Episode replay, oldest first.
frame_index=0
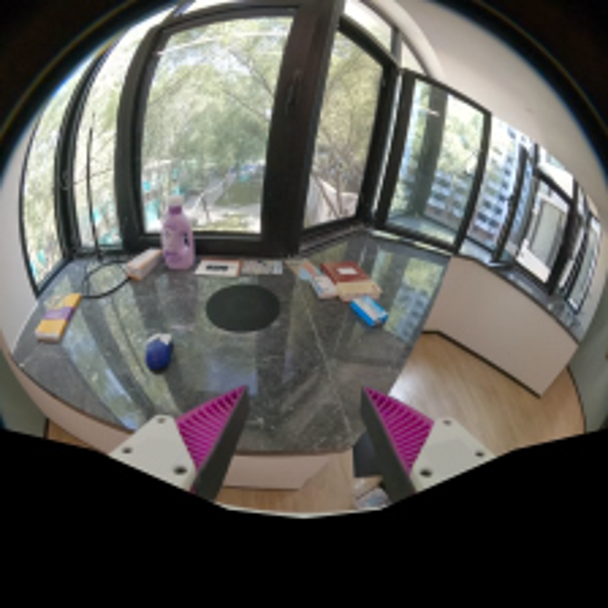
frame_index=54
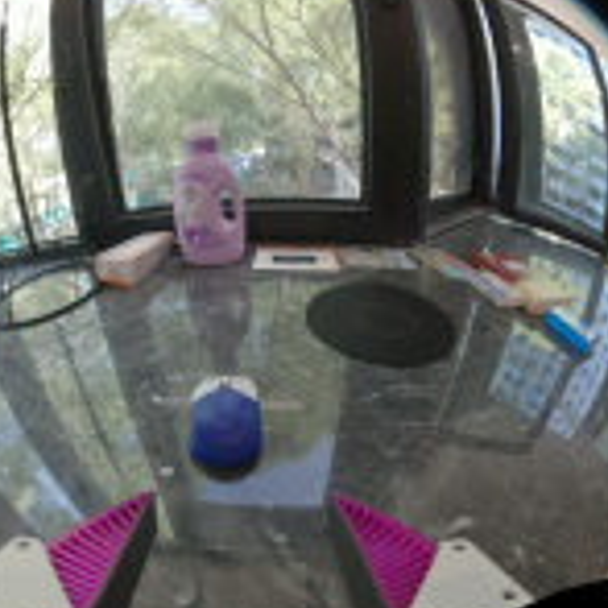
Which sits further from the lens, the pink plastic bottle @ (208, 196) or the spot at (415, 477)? pink plastic bottle @ (208, 196)
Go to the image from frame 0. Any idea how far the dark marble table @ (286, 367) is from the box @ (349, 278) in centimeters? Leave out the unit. 43.5
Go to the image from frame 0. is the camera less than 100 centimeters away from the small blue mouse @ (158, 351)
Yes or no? Yes
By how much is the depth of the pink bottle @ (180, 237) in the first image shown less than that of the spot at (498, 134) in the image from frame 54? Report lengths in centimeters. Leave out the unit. 39.2
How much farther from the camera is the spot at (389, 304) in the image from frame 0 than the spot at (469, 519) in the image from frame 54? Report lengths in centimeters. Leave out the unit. 55.0
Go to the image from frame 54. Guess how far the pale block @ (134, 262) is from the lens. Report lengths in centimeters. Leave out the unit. 58.5
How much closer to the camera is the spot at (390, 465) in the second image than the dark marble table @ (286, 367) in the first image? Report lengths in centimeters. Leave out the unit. 24.0
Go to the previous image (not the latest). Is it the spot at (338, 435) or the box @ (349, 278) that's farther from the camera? box @ (349, 278)
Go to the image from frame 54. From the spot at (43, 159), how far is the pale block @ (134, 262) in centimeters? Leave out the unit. 41.8
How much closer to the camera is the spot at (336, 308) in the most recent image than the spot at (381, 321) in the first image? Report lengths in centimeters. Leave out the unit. 16.6
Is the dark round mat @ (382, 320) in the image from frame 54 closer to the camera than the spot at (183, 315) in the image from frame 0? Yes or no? Yes
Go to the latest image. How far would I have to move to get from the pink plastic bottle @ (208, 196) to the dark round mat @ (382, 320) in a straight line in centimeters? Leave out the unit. 35.5
